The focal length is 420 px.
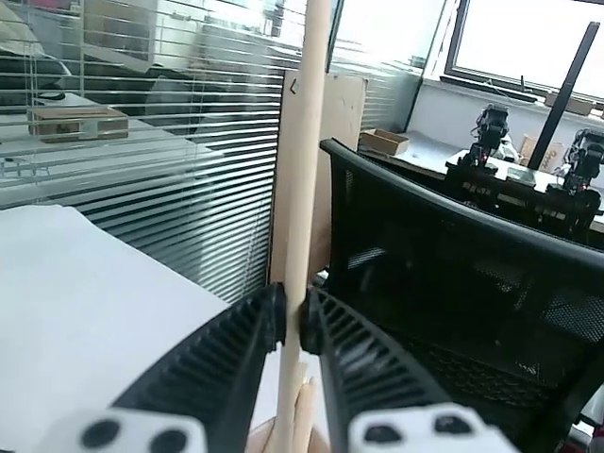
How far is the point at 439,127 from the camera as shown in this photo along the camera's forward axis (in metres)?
1.91

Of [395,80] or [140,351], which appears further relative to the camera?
[395,80]

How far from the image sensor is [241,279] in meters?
1.26

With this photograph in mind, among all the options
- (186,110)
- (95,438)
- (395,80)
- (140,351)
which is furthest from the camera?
(395,80)

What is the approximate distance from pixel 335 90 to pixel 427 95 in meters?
0.84

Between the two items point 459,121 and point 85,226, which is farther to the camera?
point 459,121

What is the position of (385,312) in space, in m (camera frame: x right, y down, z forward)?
(0.128, 0.148, 0.729)

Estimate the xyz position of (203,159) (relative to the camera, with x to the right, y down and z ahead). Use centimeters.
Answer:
(-24.7, -15.6, 98.2)

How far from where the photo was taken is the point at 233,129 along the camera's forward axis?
1.03m

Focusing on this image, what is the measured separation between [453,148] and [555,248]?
1473mm

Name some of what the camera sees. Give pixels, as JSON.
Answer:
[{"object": "black mesh chair", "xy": [472, 284]}]

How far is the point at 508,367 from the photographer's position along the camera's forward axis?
0.63 m

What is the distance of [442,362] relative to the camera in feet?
2.24

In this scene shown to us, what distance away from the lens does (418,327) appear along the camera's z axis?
697 millimetres

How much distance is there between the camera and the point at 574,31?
1616mm

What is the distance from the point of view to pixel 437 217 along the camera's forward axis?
565 millimetres

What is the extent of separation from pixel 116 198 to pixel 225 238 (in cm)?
35.2

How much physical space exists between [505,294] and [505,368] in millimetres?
132
